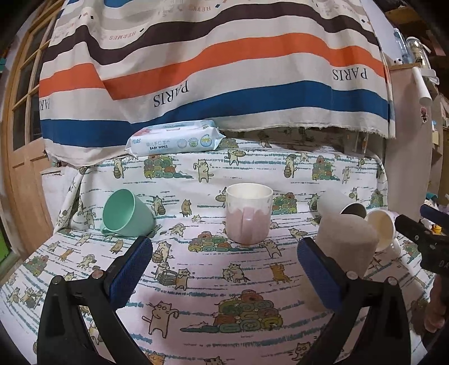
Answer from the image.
Q1. Would moving the grey-brown cup a bit to the left, as the camera sees it, bring it sideways closer to the pink-and-white mug?
A1. yes

Q2. Would panning the wrist camera slightly left bring the grey-brown cup nearer the image centre?
A2. no

Q3. In a re-render with exponential distance fog, which would show weaker contrast, the grey-brown cup or the pink-and-white mug?
A3. the pink-and-white mug

